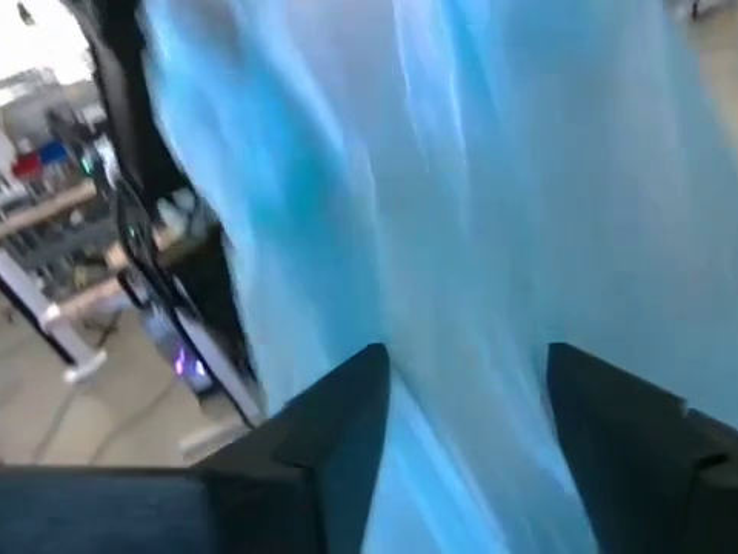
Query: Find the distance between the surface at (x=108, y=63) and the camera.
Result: 0.29 m.
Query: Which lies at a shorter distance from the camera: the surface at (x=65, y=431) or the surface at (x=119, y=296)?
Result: The surface at (x=119, y=296).
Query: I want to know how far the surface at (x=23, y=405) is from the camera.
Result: 3.26 m.
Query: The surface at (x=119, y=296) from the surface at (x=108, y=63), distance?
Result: 1.78 m.
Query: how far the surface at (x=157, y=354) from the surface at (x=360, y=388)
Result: 3.38 m.
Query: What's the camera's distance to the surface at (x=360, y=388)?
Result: 0.08 m.
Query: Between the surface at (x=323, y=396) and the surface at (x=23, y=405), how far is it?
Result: 3.89 m.
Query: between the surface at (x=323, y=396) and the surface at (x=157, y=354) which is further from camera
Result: The surface at (x=157, y=354).
